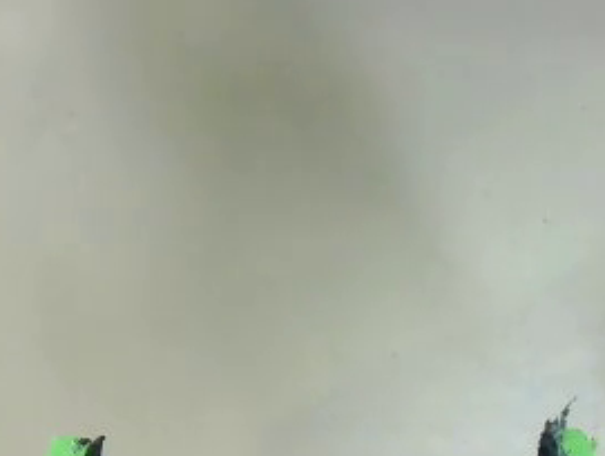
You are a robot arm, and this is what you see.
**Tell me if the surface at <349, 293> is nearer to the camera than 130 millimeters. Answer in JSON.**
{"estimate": false}

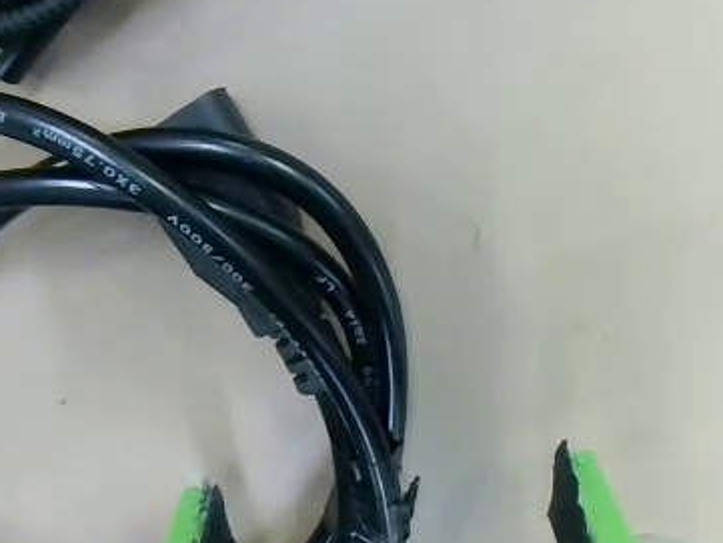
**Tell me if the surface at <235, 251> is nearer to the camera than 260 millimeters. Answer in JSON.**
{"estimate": true}

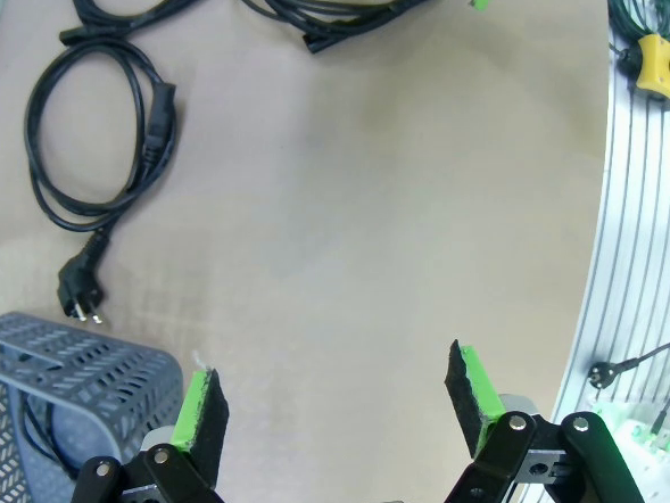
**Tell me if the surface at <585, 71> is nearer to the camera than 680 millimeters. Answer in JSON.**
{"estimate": true}

